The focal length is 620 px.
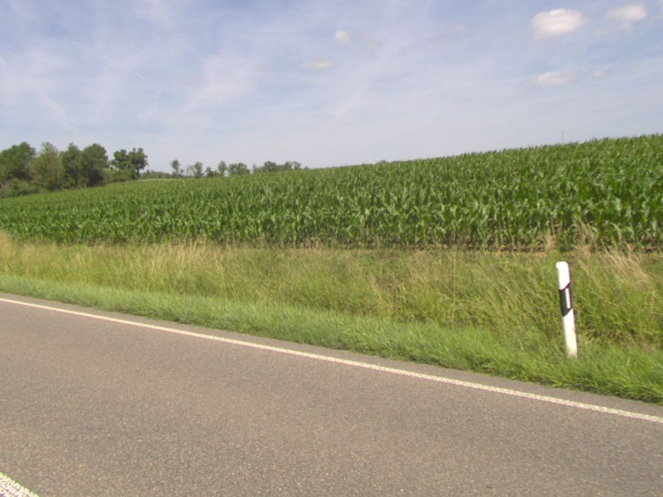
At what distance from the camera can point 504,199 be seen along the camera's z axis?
14.5 meters

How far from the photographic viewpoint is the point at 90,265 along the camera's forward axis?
572 inches

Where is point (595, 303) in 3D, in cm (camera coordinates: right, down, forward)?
(311, 62, 761)

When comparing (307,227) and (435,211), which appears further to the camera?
(307,227)

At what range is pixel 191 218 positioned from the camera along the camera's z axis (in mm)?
18417

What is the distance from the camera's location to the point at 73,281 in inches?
545

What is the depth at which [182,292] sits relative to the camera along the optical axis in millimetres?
11539

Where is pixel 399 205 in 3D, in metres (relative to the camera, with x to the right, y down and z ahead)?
(1.64, -1.03, 15.30)

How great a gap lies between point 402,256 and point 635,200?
4407mm

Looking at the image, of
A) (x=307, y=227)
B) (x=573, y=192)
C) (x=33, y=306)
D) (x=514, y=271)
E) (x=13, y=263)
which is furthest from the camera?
(x=13, y=263)

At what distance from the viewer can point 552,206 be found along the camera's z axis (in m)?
11.7

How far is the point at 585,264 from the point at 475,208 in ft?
9.60

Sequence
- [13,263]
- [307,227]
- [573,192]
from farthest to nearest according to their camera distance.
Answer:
[13,263] → [307,227] → [573,192]

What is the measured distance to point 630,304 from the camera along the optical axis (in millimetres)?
7439

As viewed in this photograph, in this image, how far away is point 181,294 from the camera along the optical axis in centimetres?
1139

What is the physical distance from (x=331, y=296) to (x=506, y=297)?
2433mm

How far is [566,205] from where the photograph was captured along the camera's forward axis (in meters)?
12.2

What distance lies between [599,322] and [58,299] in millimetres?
8773

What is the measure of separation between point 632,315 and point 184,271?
821 cm

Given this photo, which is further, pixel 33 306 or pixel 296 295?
pixel 33 306

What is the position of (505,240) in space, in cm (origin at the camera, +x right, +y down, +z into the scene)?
(341, -16, 1248)

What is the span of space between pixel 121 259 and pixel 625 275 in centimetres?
1126

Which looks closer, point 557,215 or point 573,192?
point 557,215
